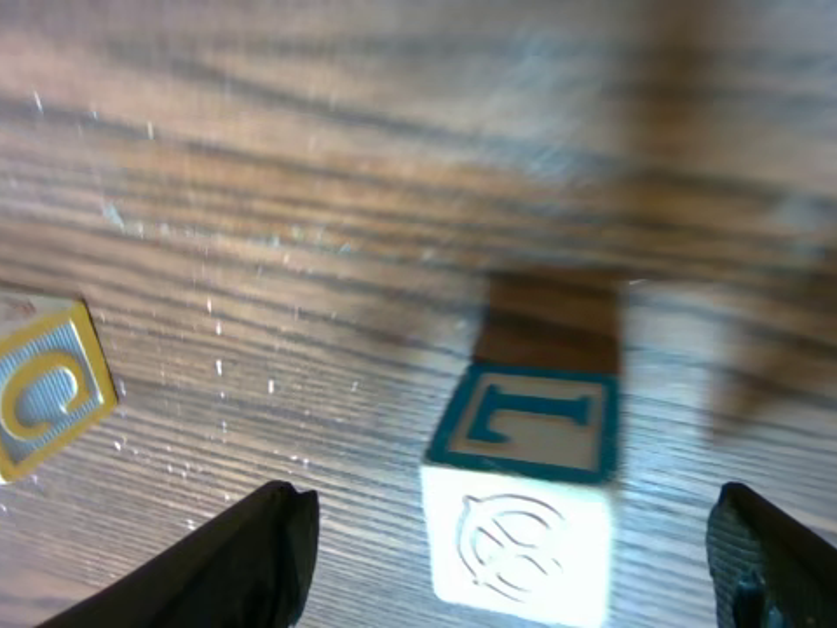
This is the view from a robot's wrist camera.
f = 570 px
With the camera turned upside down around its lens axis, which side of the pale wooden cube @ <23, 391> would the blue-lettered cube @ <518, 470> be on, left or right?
left

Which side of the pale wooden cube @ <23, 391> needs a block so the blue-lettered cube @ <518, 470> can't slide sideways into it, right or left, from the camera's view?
right

